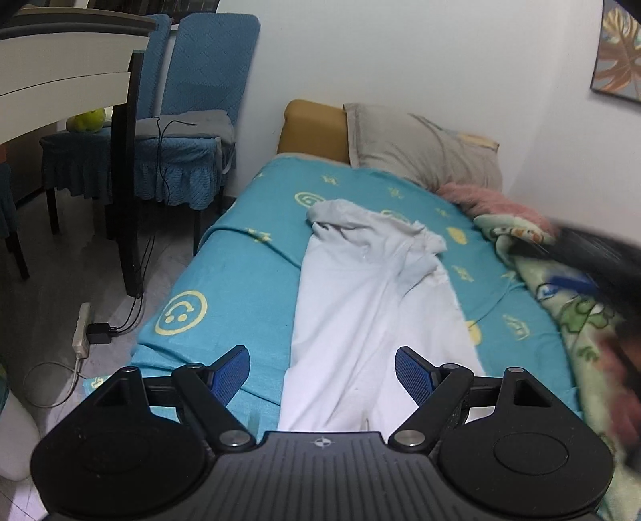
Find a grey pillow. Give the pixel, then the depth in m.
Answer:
(425, 144), 0.941 m

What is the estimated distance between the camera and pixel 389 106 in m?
1.036

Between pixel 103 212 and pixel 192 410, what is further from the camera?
pixel 103 212

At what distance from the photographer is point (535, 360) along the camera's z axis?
16.44 inches

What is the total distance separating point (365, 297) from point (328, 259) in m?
0.081

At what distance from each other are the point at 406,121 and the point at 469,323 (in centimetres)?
83.1

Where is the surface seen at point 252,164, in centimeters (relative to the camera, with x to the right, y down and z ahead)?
(-30.4, -49.9, 119.5)

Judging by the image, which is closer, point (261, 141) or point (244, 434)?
point (244, 434)

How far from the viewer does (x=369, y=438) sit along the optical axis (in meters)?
0.060

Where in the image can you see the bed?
[240,280]

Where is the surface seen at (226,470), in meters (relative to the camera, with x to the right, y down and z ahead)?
(-0.019, 0.038, 0.049)

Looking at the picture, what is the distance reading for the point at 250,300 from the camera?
0.348 meters

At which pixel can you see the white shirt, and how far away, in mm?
[373, 304], 371 mm

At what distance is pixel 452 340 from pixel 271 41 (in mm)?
1217

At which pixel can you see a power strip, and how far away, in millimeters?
(82, 334), 565 millimeters

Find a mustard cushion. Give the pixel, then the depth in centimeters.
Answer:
(315,130), 97.9 centimeters

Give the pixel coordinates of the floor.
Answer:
(60, 288)

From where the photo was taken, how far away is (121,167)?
53.9 centimetres

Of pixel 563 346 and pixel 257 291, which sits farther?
pixel 563 346

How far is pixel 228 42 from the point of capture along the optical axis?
855 millimetres

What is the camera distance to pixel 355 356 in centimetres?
29.3

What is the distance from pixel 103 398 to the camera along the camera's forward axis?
2.61 inches

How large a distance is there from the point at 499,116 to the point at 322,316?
1295 mm
